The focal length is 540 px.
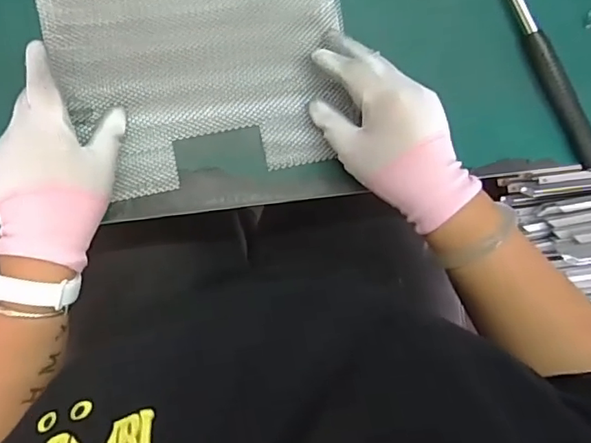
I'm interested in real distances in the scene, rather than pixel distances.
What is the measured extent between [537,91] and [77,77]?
40.3 cm

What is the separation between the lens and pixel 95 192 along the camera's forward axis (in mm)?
386

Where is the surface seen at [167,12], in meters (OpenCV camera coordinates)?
(-0.111, -0.180, 0.435)

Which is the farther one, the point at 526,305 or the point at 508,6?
the point at 508,6

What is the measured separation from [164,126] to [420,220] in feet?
0.72

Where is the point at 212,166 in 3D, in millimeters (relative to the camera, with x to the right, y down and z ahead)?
(-73, -49, 452)

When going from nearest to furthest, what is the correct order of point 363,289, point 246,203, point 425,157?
point 363,289
point 425,157
point 246,203

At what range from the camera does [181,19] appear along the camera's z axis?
0.44 metres

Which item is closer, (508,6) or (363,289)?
(363,289)

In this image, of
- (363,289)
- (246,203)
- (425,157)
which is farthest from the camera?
(246,203)

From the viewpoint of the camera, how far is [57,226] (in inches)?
14.74

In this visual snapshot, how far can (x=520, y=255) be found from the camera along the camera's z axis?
1.405 feet

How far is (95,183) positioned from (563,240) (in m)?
0.57

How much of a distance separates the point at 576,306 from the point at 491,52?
0.761ft

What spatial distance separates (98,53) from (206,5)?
0.335ft

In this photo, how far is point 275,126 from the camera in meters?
0.46

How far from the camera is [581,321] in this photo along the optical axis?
0.43 meters

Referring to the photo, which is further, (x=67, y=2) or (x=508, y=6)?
(x=508, y=6)

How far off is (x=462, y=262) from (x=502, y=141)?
0.522 ft

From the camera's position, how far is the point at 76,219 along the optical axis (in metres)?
0.38

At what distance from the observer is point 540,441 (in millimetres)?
267

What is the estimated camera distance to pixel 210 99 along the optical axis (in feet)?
1.48

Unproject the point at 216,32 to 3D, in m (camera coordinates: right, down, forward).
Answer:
(-0.070, -0.165, 0.447)
